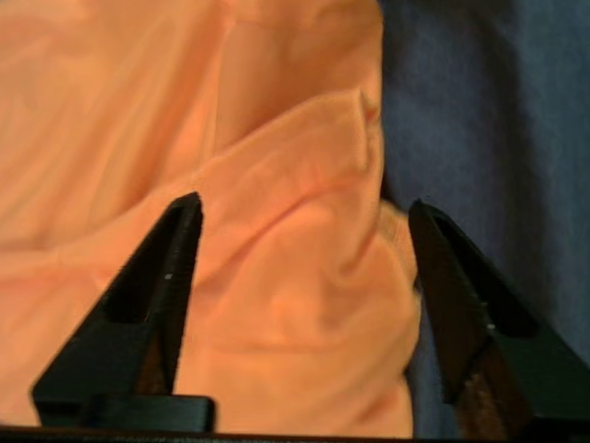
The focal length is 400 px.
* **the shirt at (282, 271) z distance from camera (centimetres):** 18.6
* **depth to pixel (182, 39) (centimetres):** 19.6
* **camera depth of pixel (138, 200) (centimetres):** 21.4
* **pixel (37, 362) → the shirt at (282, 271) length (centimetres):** 17.4
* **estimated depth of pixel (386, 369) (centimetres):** 16.0
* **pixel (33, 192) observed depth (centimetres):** 24.0
